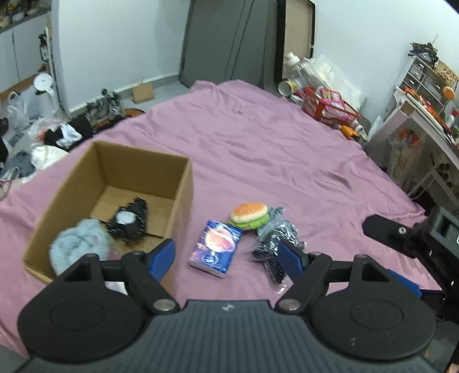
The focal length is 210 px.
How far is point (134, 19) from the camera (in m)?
0.837
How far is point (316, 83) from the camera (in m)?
0.671
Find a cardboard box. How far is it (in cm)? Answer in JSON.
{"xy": [112, 174], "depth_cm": 28.6}
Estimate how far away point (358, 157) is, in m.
0.477
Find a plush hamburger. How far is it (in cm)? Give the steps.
Pixel: (251, 215)
Endpoints: (230, 218), (267, 214)
Apparent span = sqrt((267 - 230)^2 + (218 - 214)^2) = 37 px
Real span ≈ 5.2 cm
Depth = focal length * real span / apparent span = 210 * 5.2 / 37 = 29.5 cm
